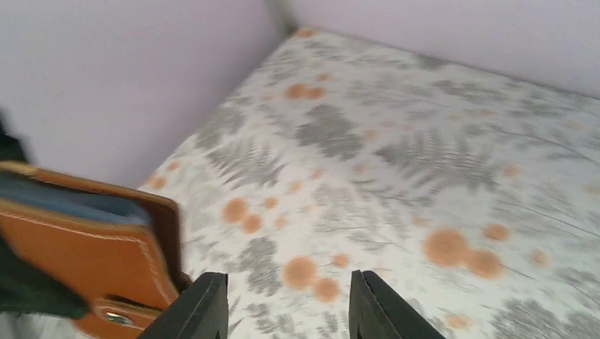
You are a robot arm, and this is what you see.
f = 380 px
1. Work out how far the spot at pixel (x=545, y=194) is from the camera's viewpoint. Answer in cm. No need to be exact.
43 centimetres
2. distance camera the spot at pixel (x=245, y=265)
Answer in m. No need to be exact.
0.50 metres
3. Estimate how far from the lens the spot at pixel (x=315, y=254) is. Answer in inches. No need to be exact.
19 inches
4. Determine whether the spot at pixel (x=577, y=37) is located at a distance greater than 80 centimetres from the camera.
No
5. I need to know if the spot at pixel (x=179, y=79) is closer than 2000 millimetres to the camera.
Yes
